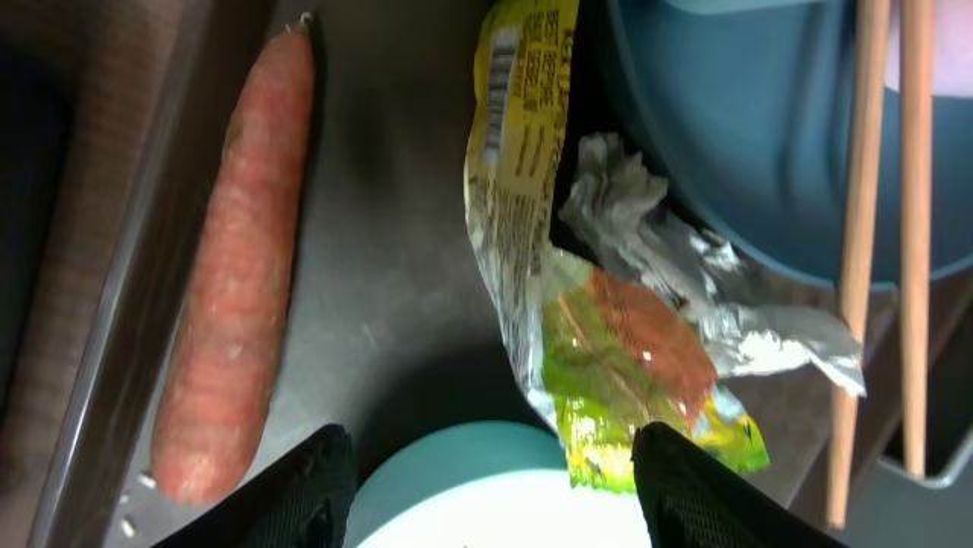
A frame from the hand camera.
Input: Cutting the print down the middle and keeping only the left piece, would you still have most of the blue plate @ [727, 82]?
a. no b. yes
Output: a. no
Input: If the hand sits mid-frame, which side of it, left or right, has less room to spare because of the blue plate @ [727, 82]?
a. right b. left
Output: a. right
